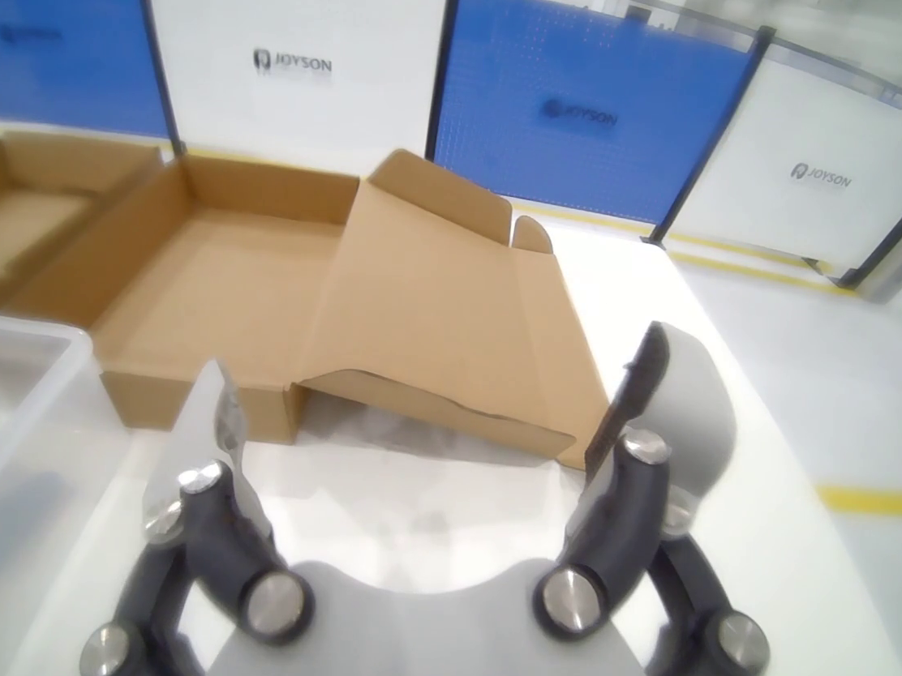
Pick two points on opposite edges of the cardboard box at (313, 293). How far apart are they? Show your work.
Physical size ≈ 49.2 cm
Edge pixels: (42, 271), (576, 316)
Apparent size = √((576 - 42)² + (316 - 271)²) = 536 px
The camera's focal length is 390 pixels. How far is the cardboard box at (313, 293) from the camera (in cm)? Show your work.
Distance from the camera = focal length · physical size / apparent size = 390 · 49.2 / 536 = 35.8 cm
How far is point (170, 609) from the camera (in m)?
0.073
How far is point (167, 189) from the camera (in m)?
0.423
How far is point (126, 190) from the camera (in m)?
0.392
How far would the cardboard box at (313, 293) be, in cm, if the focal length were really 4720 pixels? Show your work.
Distance from the camera = focal length · physical size / apparent size = 4720 · 49.2 / 536 = 433.3 cm
